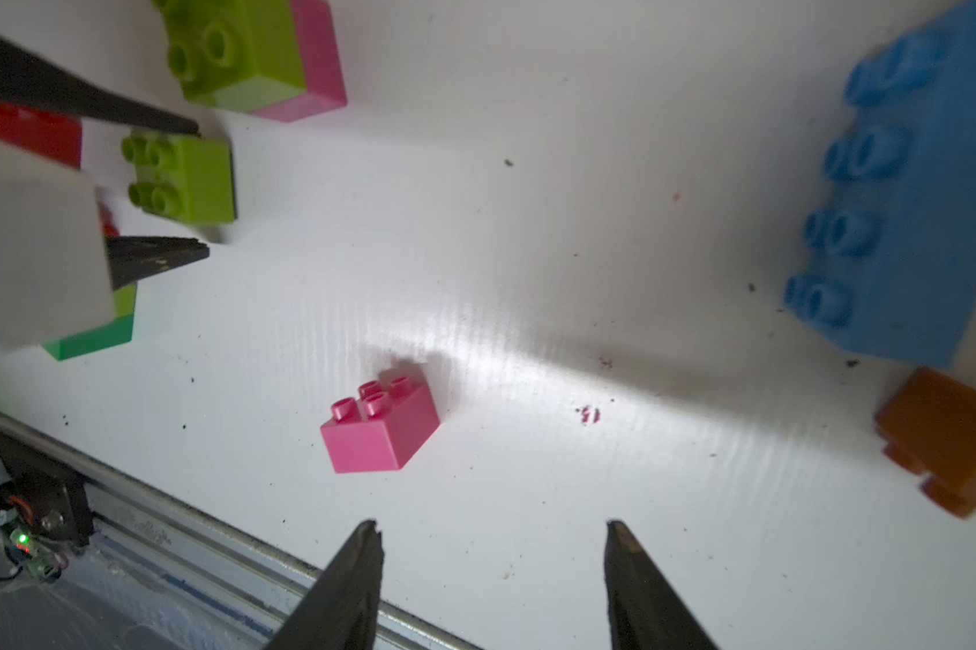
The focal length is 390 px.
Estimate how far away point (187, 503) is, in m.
0.238
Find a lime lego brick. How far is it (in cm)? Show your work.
Position in the image: (235, 62)
Opposite edges: (166, 57), (295, 30)
Size in the image = sqrt((295 - 166)^2 + (57 - 30)^2) = 132 px
Actual size: about 4.0 cm
Distance from the camera = focal length * actual size / size in the image = 390 * 4.0 / 132 = 11.8 cm
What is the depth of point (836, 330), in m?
0.089
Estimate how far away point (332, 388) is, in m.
0.178
